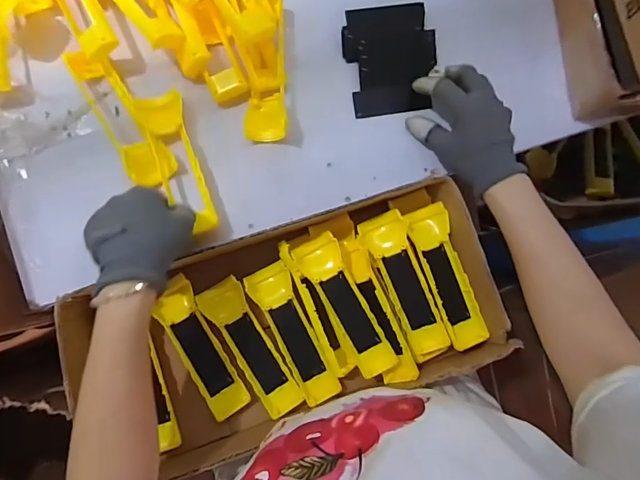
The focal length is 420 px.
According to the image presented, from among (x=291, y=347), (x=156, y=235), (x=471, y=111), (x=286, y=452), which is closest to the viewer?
(x=286, y=452)

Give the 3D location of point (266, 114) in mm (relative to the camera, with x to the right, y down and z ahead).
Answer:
(-60, -139, 460)

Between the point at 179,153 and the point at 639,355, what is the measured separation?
1.595ft

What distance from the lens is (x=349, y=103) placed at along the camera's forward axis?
19.19 inches

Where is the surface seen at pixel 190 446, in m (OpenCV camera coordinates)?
(-0.142, 0.227, 0.455)

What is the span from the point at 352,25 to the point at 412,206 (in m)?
0.220

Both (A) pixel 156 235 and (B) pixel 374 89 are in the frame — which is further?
(B) pixel 374 89

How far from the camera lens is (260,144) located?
0.472 metres

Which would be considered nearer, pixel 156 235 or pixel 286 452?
pixel 286 452

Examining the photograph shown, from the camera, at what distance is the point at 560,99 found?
52.3cm

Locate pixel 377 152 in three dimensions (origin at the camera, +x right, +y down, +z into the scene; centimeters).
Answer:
(6.7, -10.2, 48.7)

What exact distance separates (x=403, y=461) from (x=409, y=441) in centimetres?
1.5

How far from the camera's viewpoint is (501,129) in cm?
45.1

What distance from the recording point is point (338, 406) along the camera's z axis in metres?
0.364

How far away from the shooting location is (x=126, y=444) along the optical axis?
341 mm

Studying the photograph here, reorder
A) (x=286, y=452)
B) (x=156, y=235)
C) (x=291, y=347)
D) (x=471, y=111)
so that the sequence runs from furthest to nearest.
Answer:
(x=291, y=347) → (x=471, y=111) → (x=156, y=235) → (x=286, y=452)

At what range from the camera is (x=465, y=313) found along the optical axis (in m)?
0.491

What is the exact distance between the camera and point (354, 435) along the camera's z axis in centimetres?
31.0

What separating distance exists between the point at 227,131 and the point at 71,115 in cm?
17.6

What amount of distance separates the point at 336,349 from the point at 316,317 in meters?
0.055

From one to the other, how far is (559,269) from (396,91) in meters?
0.257

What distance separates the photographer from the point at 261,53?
1.578 ft
